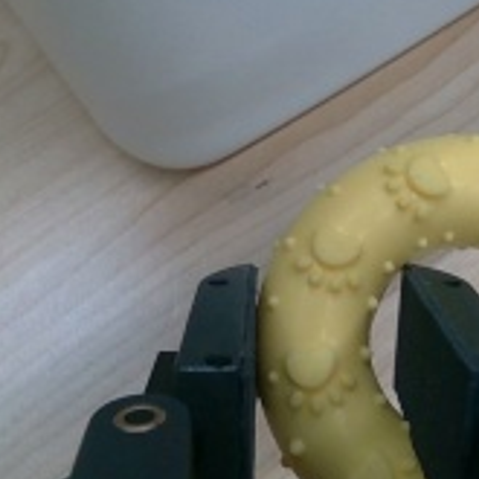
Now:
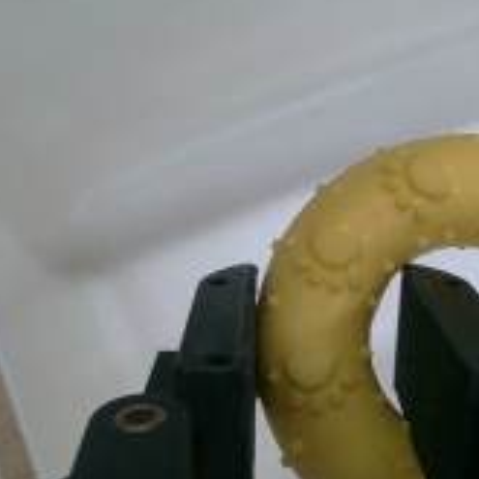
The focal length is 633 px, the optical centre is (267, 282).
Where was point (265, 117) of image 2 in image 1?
out of view
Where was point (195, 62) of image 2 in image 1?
out of view
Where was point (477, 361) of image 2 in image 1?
on the gripper
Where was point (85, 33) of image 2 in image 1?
out of view
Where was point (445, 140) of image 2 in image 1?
moved
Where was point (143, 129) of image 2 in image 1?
out of view
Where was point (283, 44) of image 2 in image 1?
out of view
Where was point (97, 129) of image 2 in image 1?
out of view
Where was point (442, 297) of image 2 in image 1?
on the gripper
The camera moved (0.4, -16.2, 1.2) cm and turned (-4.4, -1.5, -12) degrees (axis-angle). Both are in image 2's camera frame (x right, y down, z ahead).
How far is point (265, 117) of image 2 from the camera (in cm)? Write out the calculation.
Match in image 1: out of view, so can't triangulate
Depth by eye ≈ 25.1 cm
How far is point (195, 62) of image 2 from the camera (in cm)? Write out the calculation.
Match in image 1: out of view, so can't triangulate
Depth by eye ≈ 21.1 cm
